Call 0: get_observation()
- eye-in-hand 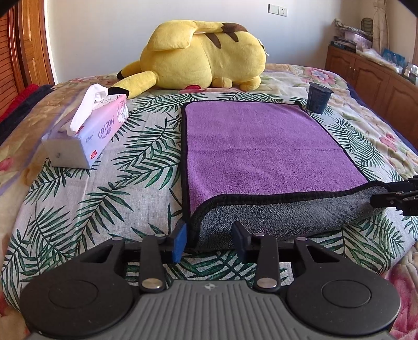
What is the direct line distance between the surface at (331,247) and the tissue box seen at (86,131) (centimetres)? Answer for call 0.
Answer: 32.3
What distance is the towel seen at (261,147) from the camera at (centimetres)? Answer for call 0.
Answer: 27.8
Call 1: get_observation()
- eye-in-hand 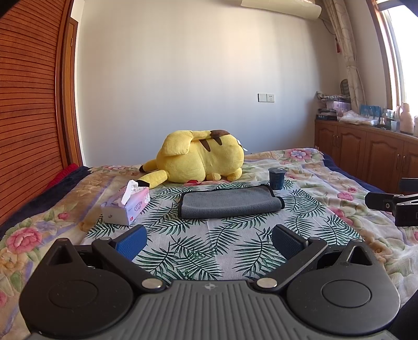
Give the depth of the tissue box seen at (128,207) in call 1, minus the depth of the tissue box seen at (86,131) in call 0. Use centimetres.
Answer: 25.5
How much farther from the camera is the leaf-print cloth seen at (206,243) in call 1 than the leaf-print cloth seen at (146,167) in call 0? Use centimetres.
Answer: 16.6
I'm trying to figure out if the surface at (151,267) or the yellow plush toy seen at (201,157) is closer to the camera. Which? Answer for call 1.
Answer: surface at (151,267)
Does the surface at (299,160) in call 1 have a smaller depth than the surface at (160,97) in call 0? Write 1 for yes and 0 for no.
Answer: 0
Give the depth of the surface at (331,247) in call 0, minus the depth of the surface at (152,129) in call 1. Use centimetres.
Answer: -158.1
